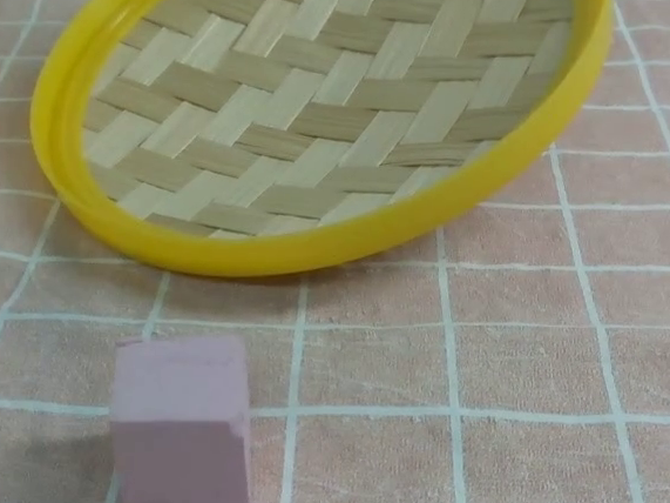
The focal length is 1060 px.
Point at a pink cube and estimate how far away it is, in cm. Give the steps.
Location: (181, 408)
Endpoints: (110, 426), (249, 426)
Size in the image = 249 - 110 = 139 px
Actual size: about 3.4 cm
Distance = focal length * actual size / size in the image = 1060 * 3.4 / 139 = 25.9 cm
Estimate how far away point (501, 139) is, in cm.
34.1
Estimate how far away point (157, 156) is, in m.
0.417
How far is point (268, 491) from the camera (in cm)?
29.2
